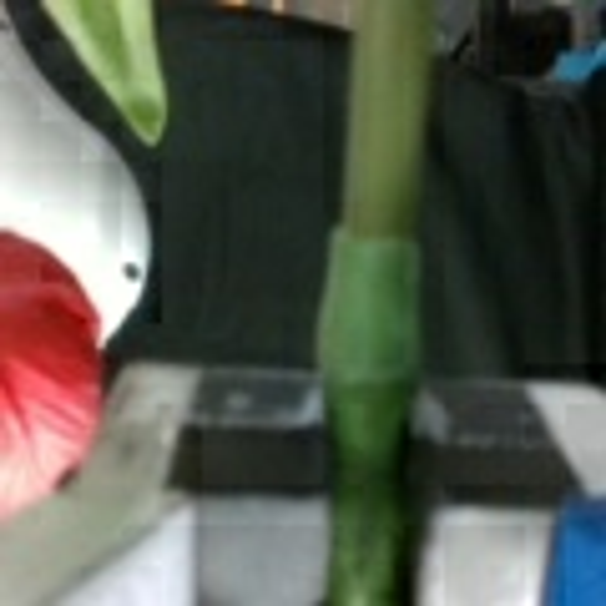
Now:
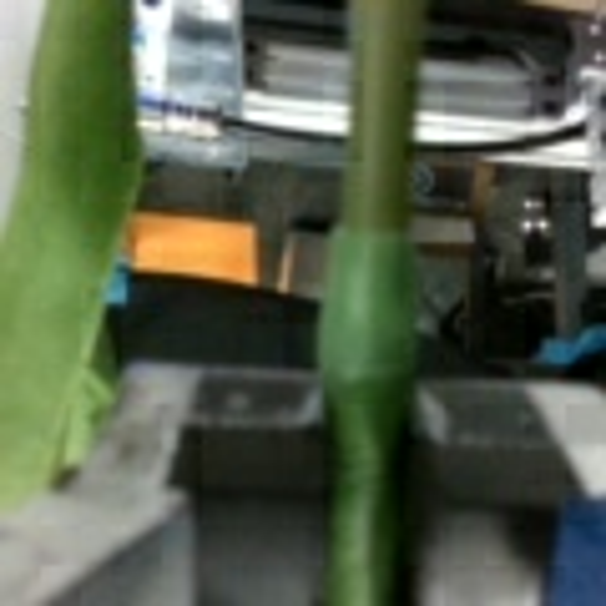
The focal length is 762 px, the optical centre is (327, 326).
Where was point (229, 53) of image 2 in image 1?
out of view
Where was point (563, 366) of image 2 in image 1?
[579, 82]
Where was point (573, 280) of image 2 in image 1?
out of view
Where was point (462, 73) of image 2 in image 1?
out of view
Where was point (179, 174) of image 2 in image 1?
out of view
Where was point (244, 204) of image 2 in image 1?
out of view
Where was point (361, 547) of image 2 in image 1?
moved
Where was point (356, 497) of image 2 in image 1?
moved
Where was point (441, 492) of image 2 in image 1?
on the gripper
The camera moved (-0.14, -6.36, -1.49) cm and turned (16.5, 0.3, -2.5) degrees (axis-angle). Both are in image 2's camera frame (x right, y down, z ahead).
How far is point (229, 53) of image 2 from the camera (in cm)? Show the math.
Match in image 1: out of view, so can't triangulate
Estimated depth ≈ 48.9 cm
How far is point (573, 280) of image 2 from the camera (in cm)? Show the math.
Match in image 1: out of view, so can't triangulate
Estimated depth ≈ 120.8 cm
